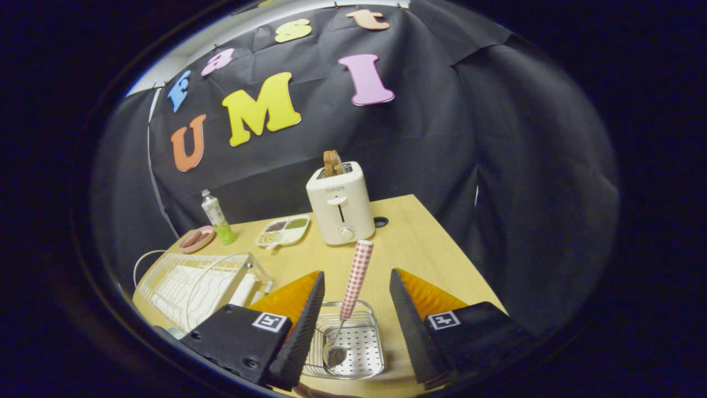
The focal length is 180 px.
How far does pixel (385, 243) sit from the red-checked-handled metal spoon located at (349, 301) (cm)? Roughly 26.0 centimetres in a straight line.
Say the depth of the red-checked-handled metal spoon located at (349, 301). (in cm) That's 13.0 centimetres.
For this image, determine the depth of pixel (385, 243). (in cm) About 38.1 centimetres from the camera.
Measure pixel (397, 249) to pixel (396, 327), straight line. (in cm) 19.5 centimetres
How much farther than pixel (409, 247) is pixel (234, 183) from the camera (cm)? Around 29.3 centimetres deeper.
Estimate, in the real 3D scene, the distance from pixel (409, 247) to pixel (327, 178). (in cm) Just about 23.5 centimetres.
